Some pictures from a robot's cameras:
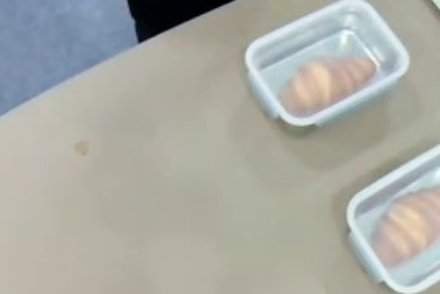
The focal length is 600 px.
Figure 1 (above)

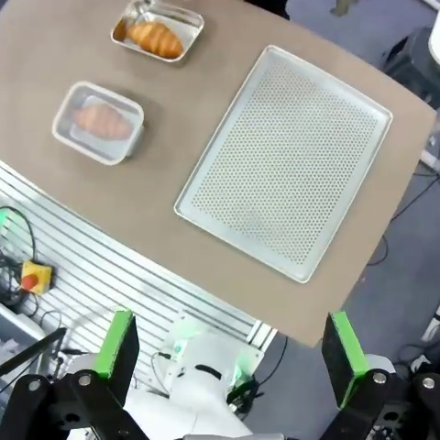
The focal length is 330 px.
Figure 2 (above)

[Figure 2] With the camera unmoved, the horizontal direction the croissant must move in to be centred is right.
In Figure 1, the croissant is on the right.
